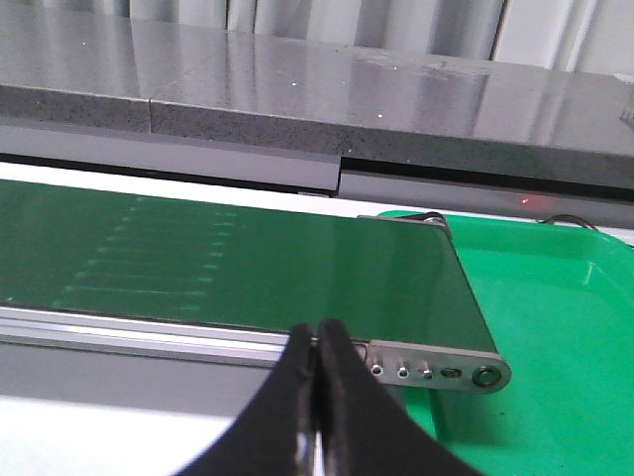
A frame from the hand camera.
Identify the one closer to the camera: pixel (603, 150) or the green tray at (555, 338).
the green tray at (555, 338)
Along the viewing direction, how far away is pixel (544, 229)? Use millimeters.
509 mm
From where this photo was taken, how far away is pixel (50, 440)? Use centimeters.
27.6 cm
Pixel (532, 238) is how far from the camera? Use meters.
0.510 m
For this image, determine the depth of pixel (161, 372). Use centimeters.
28.9 cm
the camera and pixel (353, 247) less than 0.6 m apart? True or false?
true
